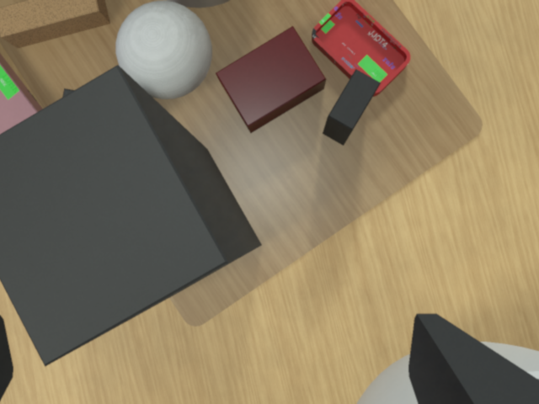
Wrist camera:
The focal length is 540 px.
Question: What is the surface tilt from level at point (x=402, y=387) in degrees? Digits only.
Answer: 87

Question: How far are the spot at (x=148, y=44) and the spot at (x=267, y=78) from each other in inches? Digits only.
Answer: 3

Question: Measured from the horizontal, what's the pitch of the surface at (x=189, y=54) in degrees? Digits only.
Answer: 49

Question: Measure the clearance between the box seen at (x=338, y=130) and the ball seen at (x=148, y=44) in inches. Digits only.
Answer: 4

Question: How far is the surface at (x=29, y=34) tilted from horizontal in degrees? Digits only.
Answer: 90

